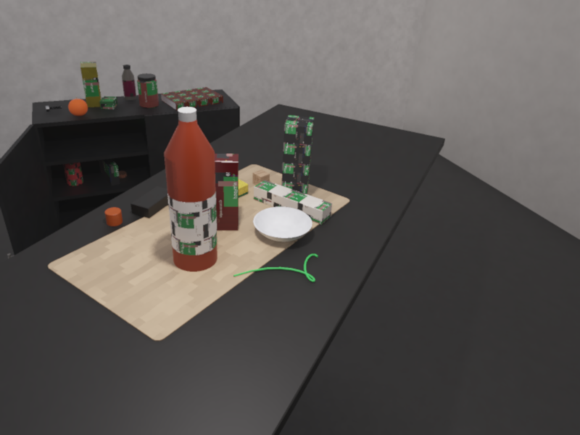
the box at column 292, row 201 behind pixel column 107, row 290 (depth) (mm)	253
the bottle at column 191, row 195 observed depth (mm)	857
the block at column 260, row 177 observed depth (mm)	1243
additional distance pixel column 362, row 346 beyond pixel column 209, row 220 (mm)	1168
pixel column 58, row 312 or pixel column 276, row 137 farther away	pixel column 276, row 137
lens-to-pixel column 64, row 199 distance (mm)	2032
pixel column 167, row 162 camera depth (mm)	839
